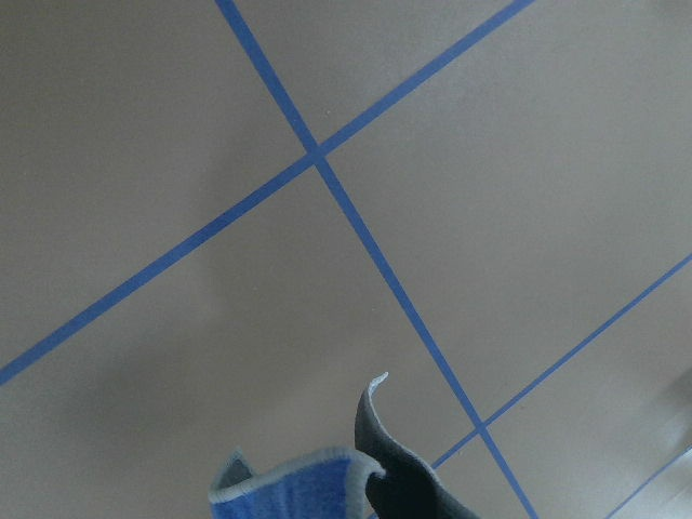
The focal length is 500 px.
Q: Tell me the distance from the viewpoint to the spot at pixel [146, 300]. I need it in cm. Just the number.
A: 37.5
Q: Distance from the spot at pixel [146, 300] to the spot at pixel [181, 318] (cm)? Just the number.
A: 3.1
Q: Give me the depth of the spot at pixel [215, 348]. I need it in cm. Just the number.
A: 41.4
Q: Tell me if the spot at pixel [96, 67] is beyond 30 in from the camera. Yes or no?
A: no
